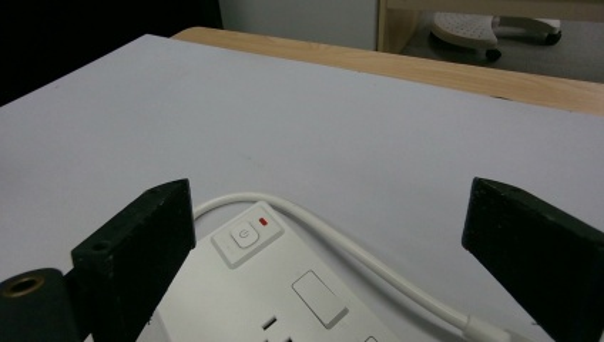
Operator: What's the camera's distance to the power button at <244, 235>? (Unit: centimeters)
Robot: About 18.6 cm from the camera.
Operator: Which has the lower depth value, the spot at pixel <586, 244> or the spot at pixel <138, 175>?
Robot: Going with the spot at pixel <586, 244>.
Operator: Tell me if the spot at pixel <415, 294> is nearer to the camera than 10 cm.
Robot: no
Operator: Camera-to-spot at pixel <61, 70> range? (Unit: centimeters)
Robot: Looks like 88.1 cm.
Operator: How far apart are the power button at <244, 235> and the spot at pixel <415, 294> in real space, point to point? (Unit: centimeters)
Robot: The distance is about 9.9 cm.
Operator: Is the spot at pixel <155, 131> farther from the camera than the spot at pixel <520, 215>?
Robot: yes
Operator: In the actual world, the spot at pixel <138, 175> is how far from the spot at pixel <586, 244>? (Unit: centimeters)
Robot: I get 29.6 cm.
